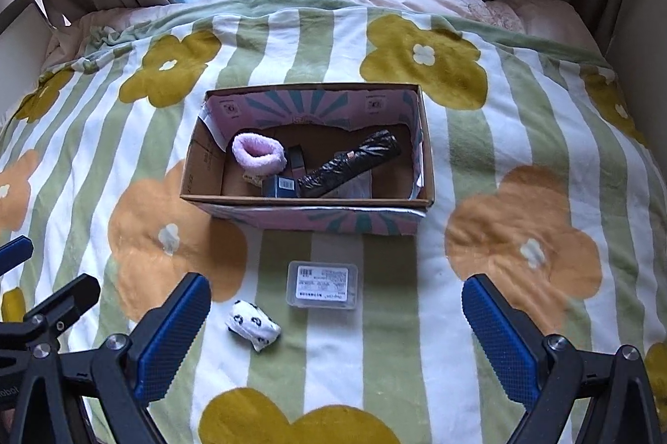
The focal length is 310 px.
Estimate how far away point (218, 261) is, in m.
0.408
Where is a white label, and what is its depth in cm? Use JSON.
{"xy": [318, 282], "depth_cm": 36.0}
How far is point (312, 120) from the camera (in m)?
0.468
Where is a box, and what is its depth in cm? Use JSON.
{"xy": [326, 119], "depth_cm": 45.7}
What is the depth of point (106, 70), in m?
0.651
